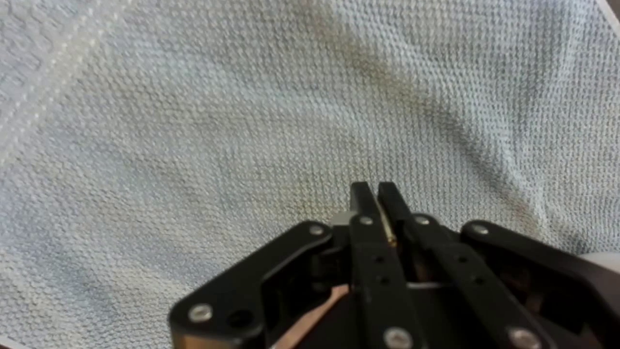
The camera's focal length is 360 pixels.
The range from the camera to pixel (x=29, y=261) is 205 mm.
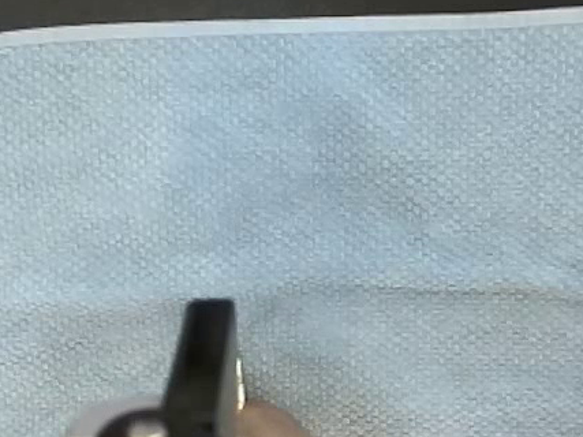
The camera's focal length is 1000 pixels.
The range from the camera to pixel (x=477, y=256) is 469 mm.
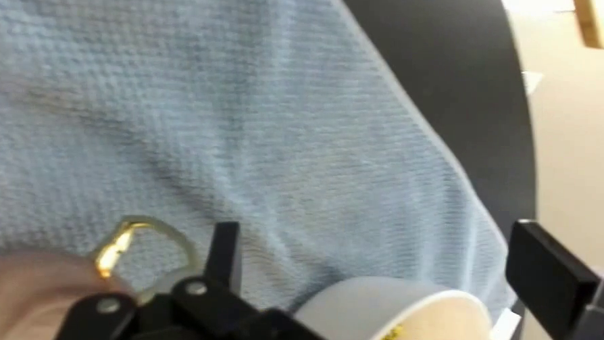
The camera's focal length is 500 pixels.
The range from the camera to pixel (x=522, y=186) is 443 mm.
